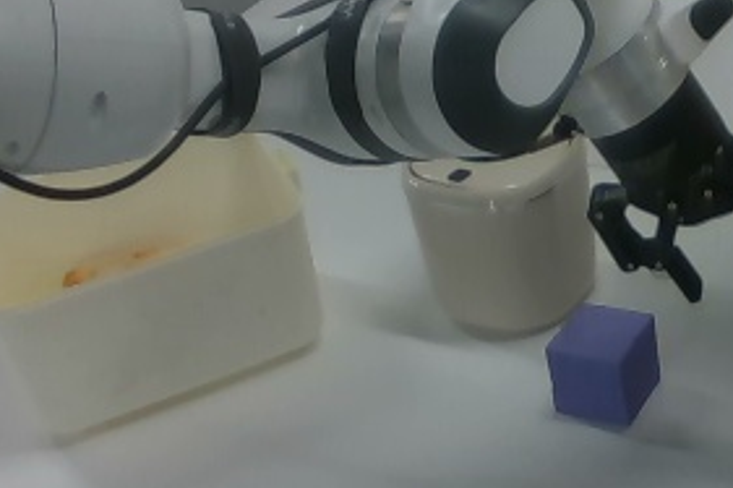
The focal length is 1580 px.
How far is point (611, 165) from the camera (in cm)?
96.2
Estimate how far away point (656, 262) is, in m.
1.035
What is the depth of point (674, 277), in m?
1.045
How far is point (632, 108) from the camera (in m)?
0.911
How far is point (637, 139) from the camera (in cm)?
93.2
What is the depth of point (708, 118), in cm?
95.4
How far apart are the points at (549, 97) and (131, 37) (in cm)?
24.2
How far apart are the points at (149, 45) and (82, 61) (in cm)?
3.3
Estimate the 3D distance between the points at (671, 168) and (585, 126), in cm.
6.0
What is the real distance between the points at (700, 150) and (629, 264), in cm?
12.1
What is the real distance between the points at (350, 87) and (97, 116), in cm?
21.1
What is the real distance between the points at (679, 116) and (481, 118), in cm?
16.1
